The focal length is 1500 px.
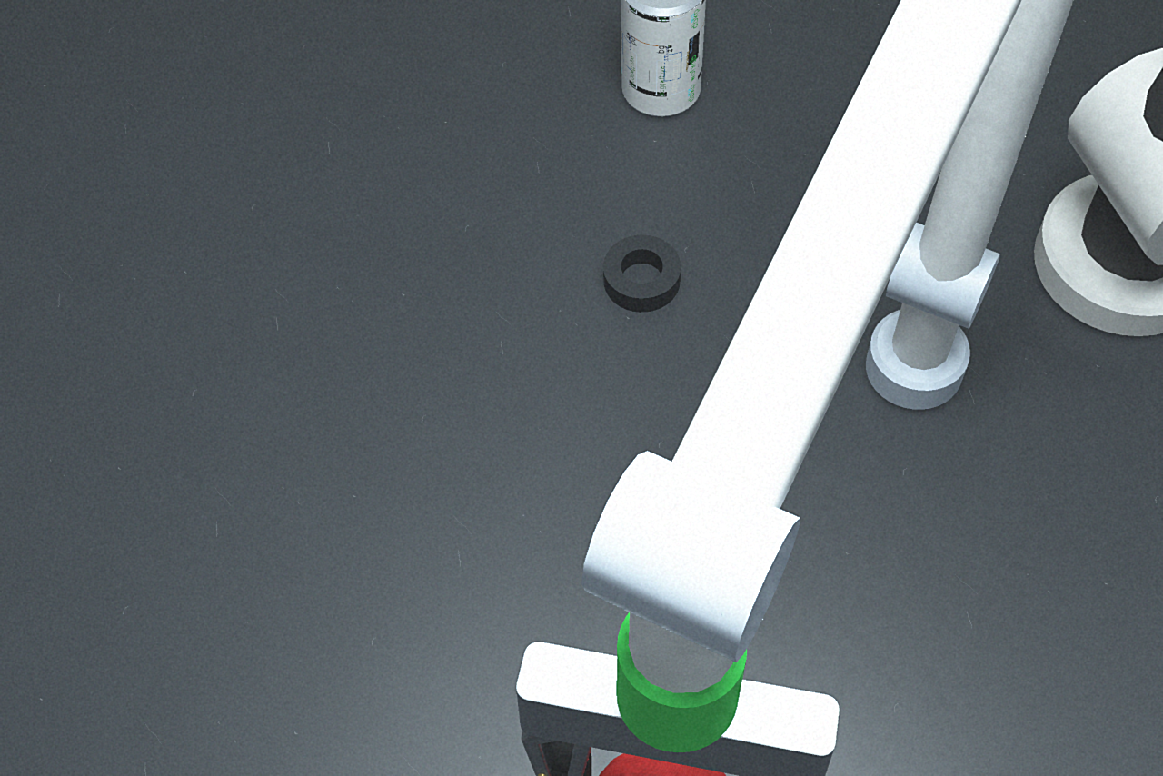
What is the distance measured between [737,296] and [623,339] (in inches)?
3.74

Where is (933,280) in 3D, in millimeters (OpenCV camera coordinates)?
(230, -70, 979)

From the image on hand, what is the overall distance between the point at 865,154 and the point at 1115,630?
58.2 cm

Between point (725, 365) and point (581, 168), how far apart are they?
2.321 feet

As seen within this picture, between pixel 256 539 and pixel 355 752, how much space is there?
17.4cm

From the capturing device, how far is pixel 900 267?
984 millimetres

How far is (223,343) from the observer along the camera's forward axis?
113.8 centimetres

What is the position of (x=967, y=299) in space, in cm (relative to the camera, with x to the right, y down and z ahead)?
(25.1, -5.8, 97.4)

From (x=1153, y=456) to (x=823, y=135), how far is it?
366 mm

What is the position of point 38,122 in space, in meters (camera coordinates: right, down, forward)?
(-0.456, -0.223, 1.257)

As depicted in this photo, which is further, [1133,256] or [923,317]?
[1133,256]

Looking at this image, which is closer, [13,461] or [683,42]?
[13,461]

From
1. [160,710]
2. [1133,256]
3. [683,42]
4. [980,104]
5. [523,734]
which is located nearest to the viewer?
[523,734]

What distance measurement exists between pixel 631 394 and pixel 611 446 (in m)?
0.05

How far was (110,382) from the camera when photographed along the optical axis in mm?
1123

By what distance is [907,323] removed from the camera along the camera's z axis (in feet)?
3.40

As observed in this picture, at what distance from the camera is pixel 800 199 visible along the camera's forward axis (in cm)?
119.2

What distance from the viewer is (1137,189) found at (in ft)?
3.30

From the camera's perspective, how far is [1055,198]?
1.15 metres

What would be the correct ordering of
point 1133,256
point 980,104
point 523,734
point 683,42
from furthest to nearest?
point 683,42, point 1133,256, point 980,104, point 523,734

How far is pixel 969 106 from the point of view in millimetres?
557

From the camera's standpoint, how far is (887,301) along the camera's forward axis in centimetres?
113.9
